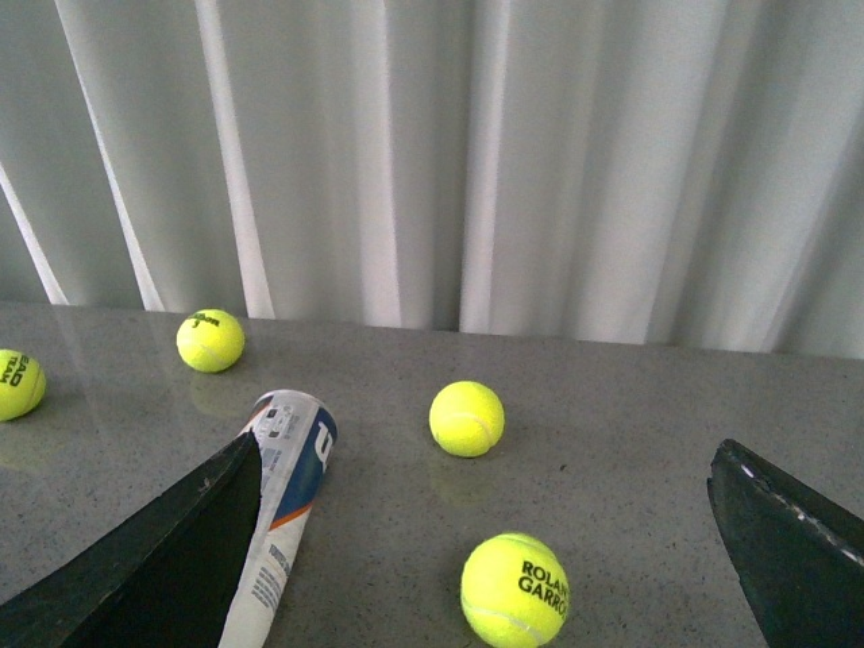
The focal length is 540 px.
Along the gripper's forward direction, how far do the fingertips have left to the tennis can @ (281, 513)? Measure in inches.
6.9
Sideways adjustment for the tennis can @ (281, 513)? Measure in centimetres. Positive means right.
-11.1
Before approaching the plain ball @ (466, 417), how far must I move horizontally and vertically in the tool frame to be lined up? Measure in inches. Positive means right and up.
0.8, -8.7
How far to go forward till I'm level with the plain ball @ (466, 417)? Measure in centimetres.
28.1
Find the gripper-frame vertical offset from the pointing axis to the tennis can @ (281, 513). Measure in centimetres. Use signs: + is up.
-22.0
